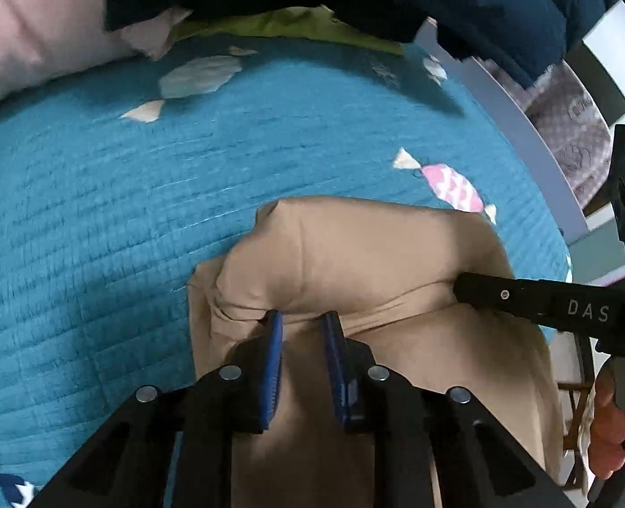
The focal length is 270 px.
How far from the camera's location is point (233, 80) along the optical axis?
20.4 centimetres

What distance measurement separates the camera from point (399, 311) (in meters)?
0.129

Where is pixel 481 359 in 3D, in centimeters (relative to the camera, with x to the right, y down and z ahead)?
(9.8, 6.0, 12.8)

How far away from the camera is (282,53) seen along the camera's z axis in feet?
0.815

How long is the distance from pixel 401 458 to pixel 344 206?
9.5 centimetres

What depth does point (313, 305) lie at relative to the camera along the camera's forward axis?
0.364 feet

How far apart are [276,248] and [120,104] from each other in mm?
192

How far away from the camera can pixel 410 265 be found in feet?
0.410

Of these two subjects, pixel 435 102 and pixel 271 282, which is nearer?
pixel 271 282

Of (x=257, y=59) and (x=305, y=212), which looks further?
(x=257, y=59)

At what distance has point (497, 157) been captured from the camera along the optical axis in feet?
1.147

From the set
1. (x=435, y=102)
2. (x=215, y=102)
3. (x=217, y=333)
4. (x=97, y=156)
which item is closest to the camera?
(x=217, y=333)

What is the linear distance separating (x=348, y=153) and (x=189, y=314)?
0.171 m

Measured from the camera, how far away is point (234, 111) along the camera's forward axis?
19.0 cm

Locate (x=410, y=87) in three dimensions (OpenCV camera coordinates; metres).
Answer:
(0.143, -0.239, 0.324)

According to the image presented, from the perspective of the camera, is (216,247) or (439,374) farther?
(216,247)

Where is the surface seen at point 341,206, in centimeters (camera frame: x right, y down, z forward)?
(1.2, -2.0, 11.3)

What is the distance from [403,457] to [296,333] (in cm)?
7.3

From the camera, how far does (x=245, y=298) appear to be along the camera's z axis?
0.101m

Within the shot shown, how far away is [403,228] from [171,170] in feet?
0.466

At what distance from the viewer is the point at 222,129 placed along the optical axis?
179mm

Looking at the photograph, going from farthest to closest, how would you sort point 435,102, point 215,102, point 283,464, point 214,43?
point 435,102 → point 214,43 → point 215,102 → point 283,464

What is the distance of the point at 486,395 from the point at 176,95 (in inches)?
11.84
